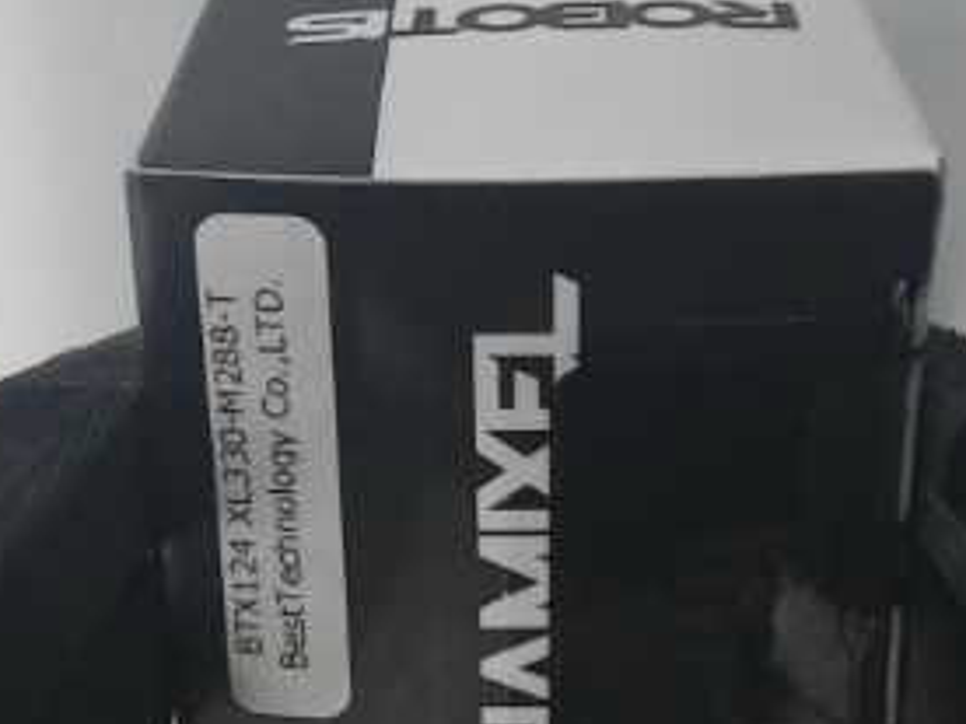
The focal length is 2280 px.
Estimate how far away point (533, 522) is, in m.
0.137
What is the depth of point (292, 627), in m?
0.142
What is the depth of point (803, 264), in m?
0.128
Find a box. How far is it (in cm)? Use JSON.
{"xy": [533, 229], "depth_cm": 12.8}
